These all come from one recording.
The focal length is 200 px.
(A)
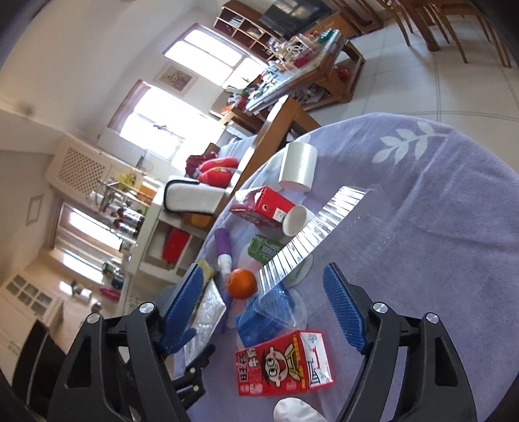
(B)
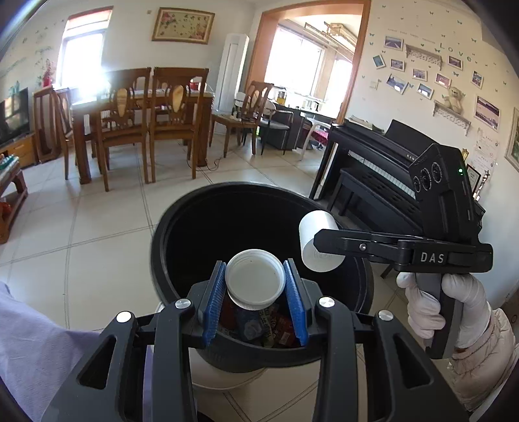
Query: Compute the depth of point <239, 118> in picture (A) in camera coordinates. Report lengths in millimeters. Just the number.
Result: 2712
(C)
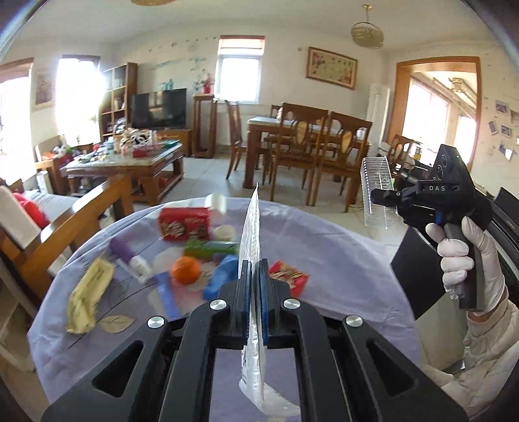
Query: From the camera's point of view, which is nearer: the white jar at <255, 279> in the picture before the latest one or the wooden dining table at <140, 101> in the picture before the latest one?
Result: white jar
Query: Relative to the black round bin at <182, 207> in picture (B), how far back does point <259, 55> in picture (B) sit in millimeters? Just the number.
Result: 2418
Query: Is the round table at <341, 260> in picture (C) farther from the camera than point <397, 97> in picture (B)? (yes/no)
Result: no
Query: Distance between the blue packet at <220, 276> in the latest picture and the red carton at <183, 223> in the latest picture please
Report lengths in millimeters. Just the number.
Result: 119
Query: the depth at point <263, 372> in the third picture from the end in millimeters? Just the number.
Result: 136
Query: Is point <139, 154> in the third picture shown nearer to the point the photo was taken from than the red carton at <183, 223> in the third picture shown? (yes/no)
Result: no
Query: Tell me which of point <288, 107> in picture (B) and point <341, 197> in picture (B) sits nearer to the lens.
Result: point <341, 197> in picture (B)
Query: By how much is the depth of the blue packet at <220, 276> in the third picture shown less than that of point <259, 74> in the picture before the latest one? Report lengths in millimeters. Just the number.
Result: 2663
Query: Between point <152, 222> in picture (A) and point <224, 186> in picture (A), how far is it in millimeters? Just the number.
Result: 459
